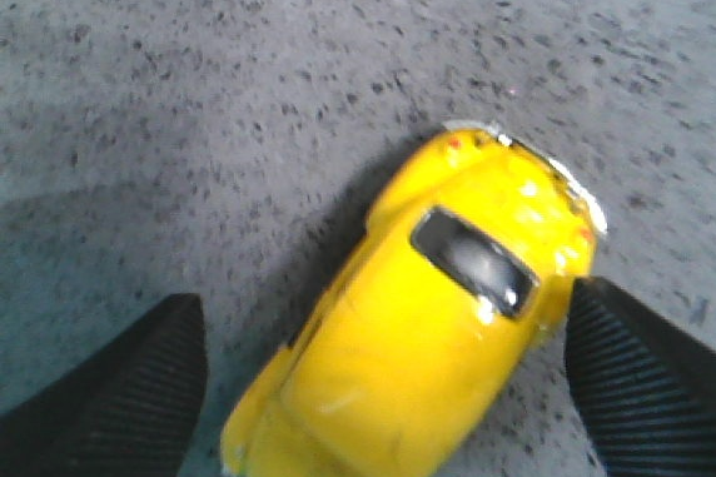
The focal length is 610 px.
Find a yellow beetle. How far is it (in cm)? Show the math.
Location: (460, 273)
Opposite edges: (335, 278), (500, 390)
Span in the image = √((500 - 335)² + (390 - 278)²) = 199 px
Real span ≈ 4.1 cm
Distance = focal length × real span / span in the image = 610 × 4.1 / 199 = 12.6 cm
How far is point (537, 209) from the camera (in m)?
0.123
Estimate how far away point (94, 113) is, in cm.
17.7
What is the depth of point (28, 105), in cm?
18.1
